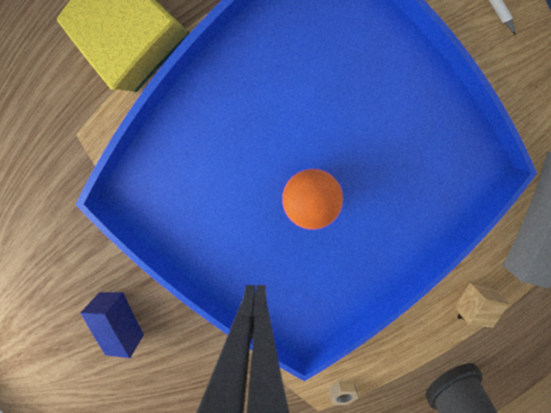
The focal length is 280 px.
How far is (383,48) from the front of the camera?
0.593 ft

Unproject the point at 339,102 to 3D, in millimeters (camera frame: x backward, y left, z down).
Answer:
(-196, -48, -78)

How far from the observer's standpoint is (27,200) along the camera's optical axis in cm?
23.5

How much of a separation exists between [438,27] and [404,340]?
30.7cm

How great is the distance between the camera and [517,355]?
287 millimetres

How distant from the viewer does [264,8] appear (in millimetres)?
175

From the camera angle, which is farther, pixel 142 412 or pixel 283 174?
pixel 142 412

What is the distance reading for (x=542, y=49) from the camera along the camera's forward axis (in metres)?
0.162

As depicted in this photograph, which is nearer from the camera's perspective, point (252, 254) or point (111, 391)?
point (252, 254)

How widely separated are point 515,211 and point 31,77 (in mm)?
528

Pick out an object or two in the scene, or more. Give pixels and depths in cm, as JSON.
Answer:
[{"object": "box", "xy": [550, 221], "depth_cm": 18.0}, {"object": "block", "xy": [113, 324], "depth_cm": 23.0}, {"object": "nut", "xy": [341, 390], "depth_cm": 27.5}, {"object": "ball", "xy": [312, 199], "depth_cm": 17.6}, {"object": "tray", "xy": [289, 116], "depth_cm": 20.1}, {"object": "sponge", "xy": [123, 38], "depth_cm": 15.3}]

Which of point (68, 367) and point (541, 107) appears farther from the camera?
point (68, 367)

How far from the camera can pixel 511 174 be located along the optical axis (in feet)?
0.657

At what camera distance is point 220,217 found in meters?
0.227

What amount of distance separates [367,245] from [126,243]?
0.207 metres

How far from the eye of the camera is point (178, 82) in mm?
195

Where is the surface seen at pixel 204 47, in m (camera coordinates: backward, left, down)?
(-0.185, 0.054, -0.121)

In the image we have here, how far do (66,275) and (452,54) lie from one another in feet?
1.461
